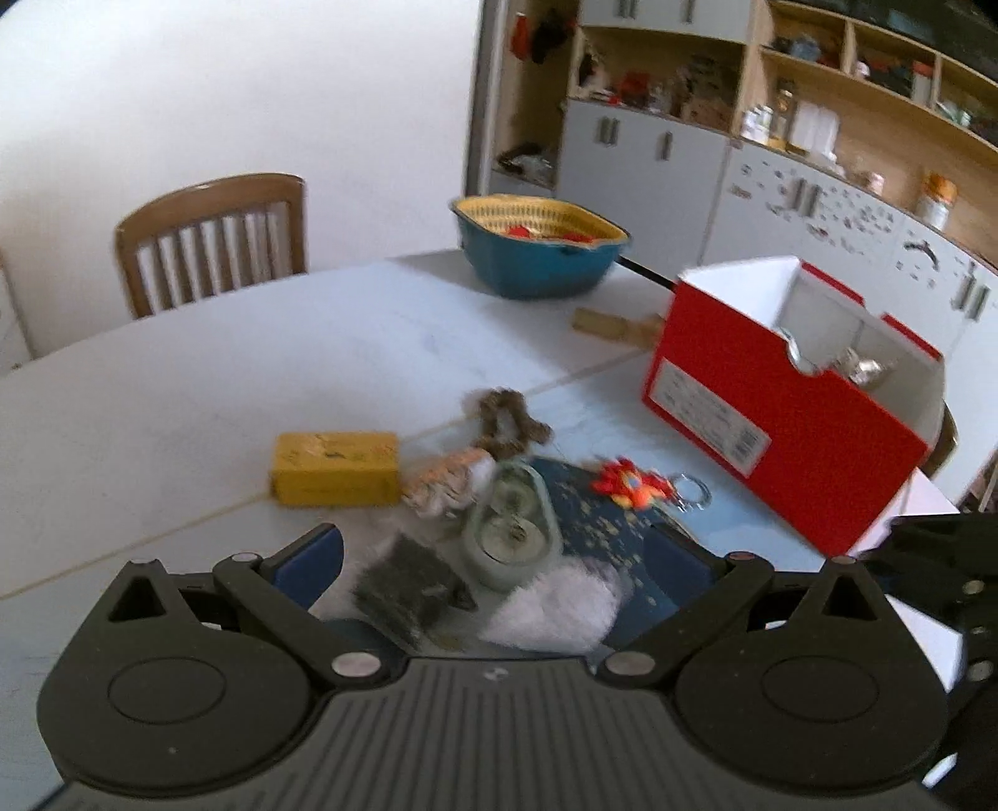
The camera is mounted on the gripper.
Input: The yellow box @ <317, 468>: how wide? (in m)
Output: 0.040 metres
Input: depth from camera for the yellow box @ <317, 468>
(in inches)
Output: Estimated at 9.1 inches.
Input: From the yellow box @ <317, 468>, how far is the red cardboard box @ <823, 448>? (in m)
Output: Just about 0.298 metres.
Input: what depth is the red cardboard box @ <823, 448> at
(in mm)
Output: Close to 239 millimetres.
